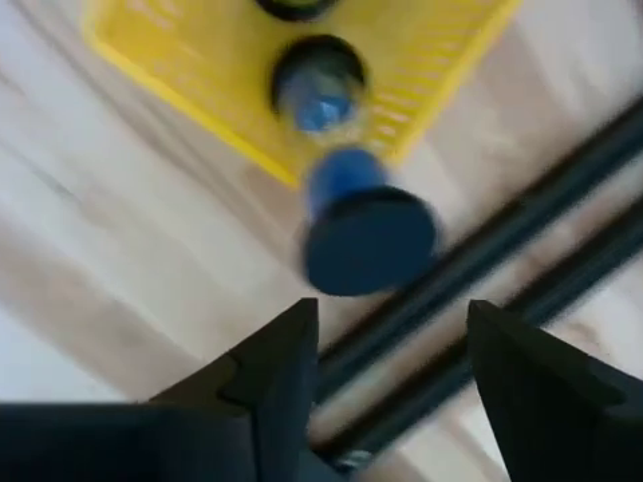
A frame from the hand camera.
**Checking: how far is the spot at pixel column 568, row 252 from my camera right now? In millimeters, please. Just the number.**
260

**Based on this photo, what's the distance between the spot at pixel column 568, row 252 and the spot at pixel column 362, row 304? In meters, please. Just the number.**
0.134

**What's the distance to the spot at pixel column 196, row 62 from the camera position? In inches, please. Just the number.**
7.9

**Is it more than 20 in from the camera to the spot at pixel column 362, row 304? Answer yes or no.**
no

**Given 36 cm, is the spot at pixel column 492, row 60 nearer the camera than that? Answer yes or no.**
yes

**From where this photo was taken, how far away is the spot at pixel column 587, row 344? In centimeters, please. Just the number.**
28.6

